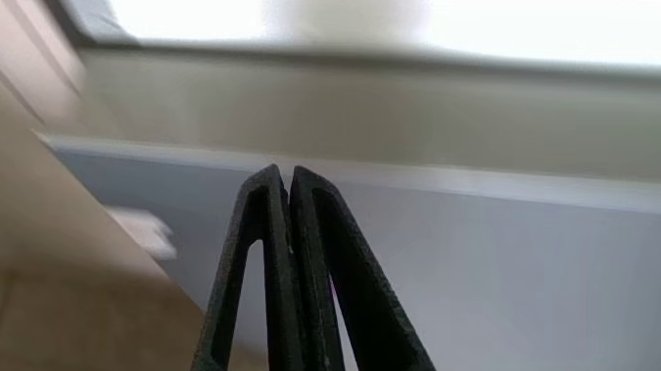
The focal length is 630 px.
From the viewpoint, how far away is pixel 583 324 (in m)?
0.553

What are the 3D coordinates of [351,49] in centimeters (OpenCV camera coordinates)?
(0.9, -7.2, 34.3)

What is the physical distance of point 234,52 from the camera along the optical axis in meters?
0.350

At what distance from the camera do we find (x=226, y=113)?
33.5 cm

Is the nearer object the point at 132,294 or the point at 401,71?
the point at 401,71

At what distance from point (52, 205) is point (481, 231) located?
52.1 centimetres

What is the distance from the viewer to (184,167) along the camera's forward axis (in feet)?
1.131

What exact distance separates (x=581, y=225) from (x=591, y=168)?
2.09 inches

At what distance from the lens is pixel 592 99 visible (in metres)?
0.334

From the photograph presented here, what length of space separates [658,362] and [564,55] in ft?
1.426

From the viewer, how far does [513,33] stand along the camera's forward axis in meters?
0.323

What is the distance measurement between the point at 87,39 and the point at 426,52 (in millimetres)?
192

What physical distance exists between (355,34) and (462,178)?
0.299ft

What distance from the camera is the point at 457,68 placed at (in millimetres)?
342

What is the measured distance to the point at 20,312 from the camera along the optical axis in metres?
1.092

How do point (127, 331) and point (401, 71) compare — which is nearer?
point (401, 71)

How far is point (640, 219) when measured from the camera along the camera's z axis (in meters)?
0.347

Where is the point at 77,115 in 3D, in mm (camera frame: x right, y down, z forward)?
(-140, -39, 334)

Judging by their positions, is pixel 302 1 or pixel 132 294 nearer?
pixel 302 1

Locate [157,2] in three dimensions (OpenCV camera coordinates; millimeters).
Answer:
(-92, -97, 326)

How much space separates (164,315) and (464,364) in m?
0.536
